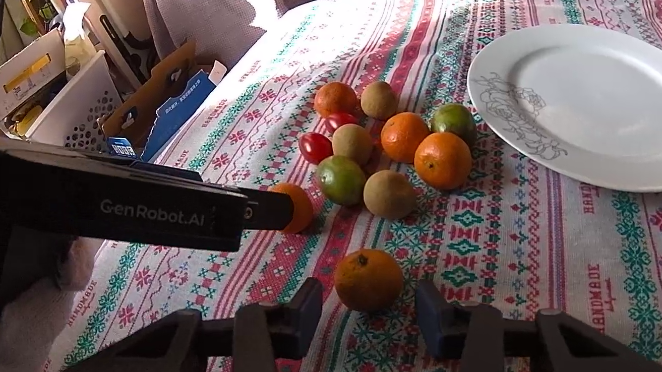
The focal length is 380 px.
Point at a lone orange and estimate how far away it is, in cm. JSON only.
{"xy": [367, 279], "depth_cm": 16.2}
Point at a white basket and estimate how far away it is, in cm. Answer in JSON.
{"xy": [74, 102], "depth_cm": 51.7}
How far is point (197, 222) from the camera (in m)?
0.117
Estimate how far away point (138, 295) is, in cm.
21.0
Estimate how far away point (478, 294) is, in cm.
16.8
